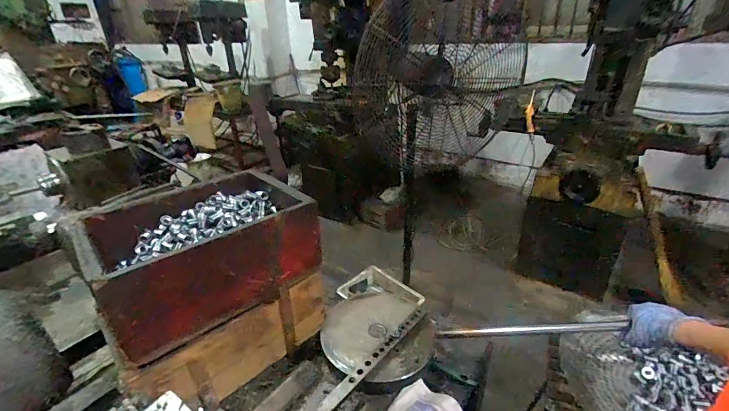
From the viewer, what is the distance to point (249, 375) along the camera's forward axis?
0.670 metres

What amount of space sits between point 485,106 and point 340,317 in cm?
153.4

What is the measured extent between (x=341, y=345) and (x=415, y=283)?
5.634ft

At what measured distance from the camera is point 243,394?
2.124 feet

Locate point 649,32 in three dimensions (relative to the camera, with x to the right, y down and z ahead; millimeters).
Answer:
(1368, -831, 1726)

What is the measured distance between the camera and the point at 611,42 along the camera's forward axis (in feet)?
5.631

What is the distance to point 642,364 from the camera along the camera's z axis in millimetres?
746

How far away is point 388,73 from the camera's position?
127.5cm

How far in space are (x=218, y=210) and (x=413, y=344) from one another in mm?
431

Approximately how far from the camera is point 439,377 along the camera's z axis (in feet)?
2.199

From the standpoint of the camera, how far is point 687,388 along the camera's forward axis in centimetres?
68.5

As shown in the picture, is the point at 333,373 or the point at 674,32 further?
the point at 674,32

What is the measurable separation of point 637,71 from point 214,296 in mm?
2273

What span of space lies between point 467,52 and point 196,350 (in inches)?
46.21

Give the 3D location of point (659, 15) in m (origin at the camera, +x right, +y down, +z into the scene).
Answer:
(1.390, -0.892, 1.690)

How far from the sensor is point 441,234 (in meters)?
2.454

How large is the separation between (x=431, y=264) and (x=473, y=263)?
0.856ft

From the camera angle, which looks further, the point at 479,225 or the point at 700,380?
the point at 479,225

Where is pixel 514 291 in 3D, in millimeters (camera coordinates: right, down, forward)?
(886, 509, 2115)

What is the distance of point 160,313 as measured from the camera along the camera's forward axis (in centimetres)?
52.7

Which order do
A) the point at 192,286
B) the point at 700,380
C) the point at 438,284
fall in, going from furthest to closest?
the point at 438,284
the point at 700,380
the point at 192,286

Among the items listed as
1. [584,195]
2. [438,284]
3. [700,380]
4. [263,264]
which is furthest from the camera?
[438,284]

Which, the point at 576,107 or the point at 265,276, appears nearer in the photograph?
the point at 265,276
